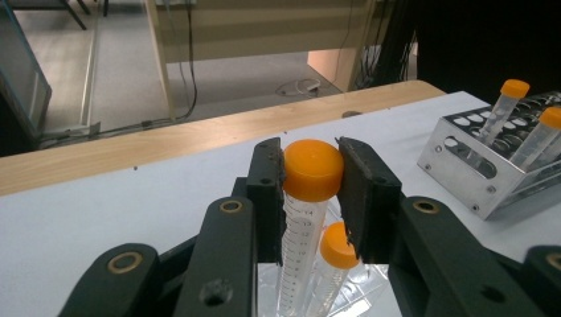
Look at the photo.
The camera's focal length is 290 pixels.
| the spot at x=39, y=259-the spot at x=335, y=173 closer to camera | The spot at x=335, y=173 |
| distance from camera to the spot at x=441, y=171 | 35 centimeters |
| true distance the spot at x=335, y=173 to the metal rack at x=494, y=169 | 28 centimeters |
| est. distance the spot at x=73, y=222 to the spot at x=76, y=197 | 3 centimeters |
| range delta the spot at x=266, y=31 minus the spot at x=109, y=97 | -33 centimeters |
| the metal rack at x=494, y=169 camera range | 29 centimeters |
